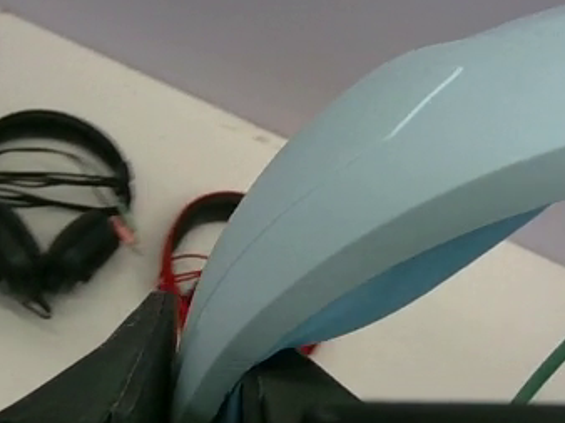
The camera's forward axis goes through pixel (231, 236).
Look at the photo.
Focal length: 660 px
Query: Determine the 3D coordinates of the ear cup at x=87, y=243 in the camera frame, defined as x forward, y left, z up, and express them in cm.
Result: (57.9, 12.8, -0.6)
